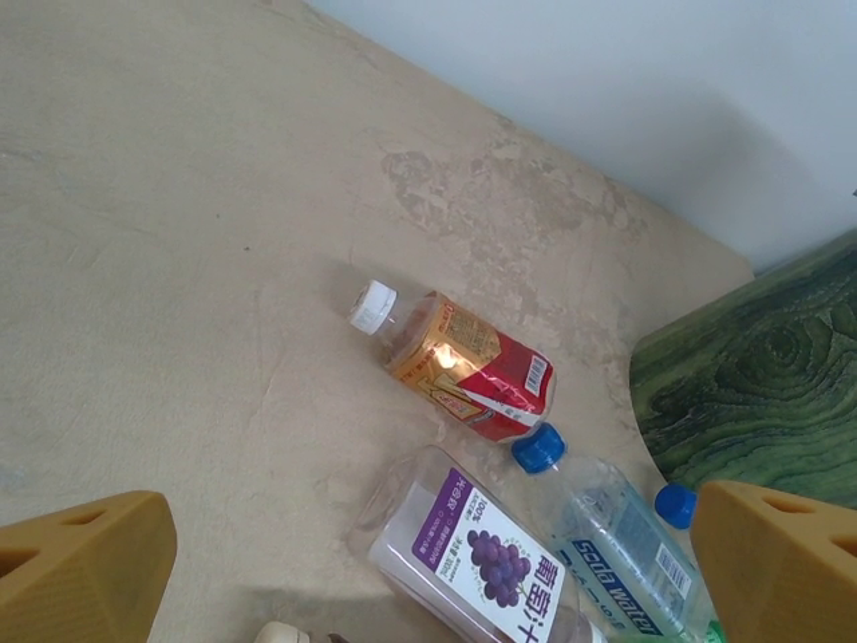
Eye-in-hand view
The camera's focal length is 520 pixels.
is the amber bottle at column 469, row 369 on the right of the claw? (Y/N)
Y
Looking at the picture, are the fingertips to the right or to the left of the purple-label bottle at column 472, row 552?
left
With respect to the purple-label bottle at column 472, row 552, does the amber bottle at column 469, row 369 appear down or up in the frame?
up
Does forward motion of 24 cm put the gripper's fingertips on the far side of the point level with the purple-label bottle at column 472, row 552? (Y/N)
Y
